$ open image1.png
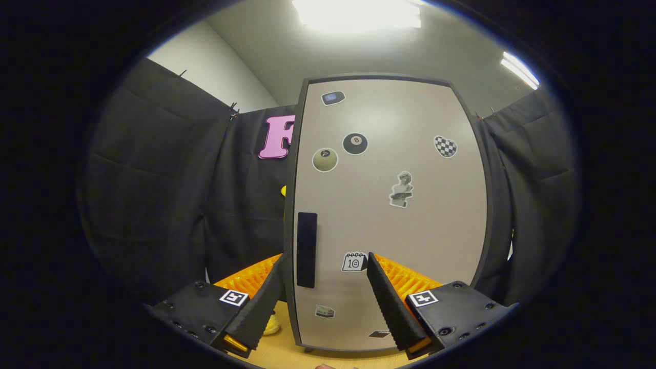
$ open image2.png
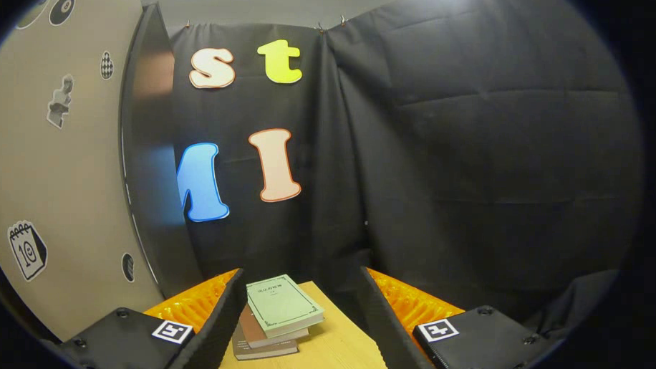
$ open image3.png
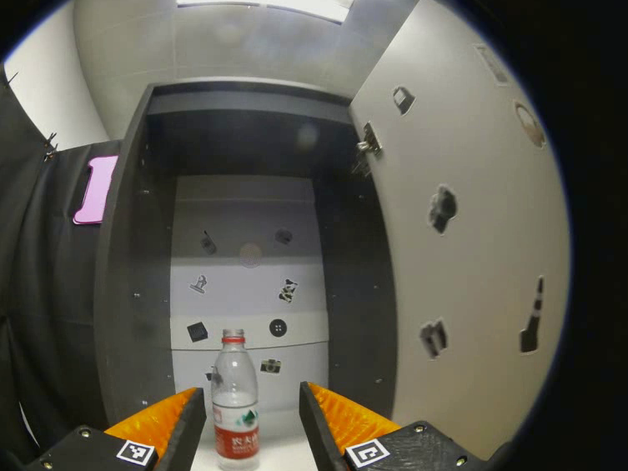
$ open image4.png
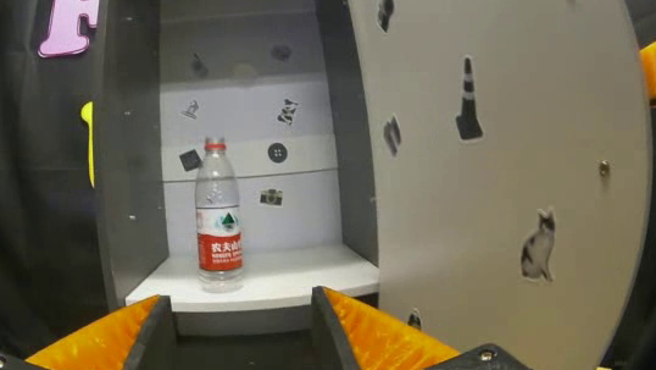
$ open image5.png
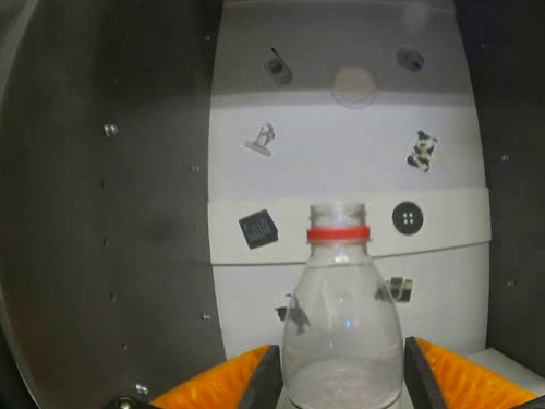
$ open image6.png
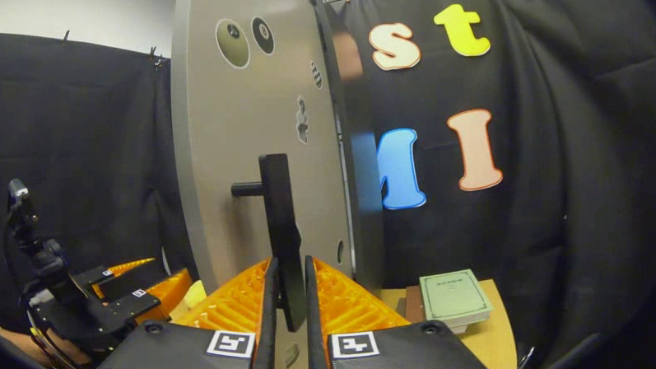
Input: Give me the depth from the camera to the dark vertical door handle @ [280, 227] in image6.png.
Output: 13.0 centimetres
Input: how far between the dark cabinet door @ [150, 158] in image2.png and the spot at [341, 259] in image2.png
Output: 78.7 centimetres
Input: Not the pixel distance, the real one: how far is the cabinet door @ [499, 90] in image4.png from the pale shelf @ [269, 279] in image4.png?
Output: 41.2 centimetres
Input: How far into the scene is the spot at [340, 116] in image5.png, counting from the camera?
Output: 37.8 centimetres
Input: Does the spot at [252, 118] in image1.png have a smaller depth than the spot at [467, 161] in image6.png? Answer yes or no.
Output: No
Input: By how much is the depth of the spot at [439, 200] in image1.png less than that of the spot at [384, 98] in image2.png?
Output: 50.2 centimetres
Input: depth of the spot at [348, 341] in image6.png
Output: 6.5 centimetres
